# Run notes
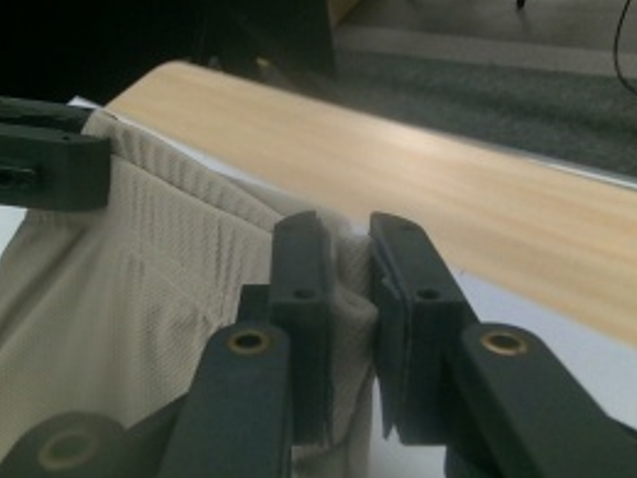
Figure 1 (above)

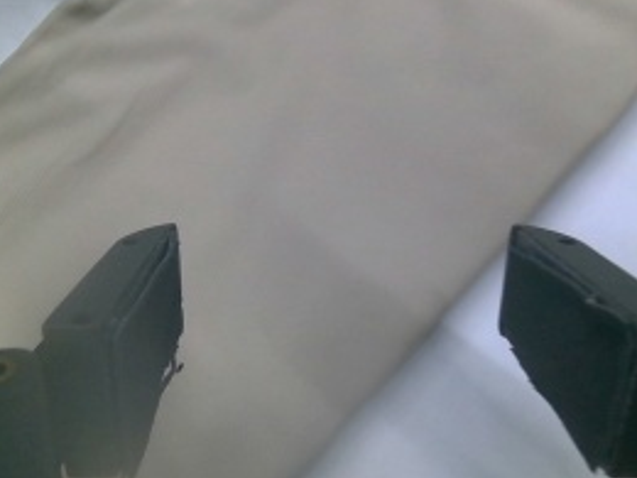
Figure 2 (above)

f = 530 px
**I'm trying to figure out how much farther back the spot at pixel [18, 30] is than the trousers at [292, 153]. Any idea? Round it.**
0.05 meters

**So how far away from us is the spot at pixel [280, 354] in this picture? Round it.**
0.14 meters

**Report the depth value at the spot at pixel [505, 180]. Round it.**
0.16 meters

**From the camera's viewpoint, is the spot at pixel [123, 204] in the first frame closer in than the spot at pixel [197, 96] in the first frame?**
Yes

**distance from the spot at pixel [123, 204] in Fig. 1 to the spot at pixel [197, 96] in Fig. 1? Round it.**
0.33 meters

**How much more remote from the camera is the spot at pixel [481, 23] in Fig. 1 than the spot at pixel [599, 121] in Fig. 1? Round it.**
0.35 meters

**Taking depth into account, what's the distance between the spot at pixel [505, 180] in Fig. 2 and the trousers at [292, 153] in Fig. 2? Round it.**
0.06 meters

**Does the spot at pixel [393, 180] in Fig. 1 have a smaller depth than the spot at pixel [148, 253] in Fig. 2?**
No

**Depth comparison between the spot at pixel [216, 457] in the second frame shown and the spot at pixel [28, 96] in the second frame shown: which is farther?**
The spot at pixel [28, 96] in the second frame shown

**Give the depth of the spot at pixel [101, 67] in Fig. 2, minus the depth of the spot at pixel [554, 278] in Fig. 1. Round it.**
-0.08 meters

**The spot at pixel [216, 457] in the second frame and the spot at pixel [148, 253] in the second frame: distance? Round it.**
0.07 meters

